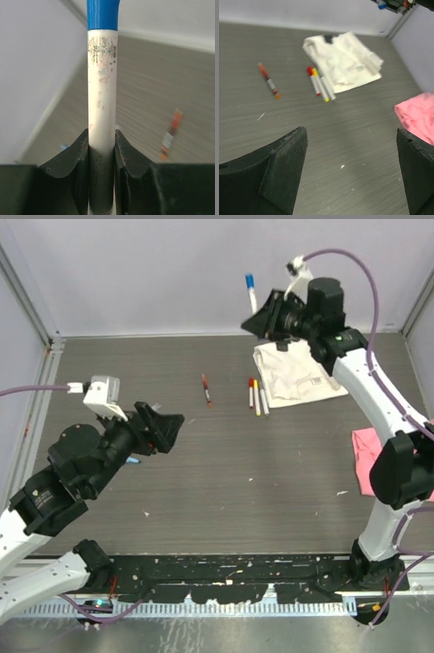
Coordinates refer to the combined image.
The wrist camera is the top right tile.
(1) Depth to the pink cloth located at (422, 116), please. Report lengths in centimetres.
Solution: ~69.0 cm
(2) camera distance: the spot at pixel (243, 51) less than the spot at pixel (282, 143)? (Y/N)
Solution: N
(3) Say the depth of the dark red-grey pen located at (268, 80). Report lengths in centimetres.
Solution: ~55.5 cm
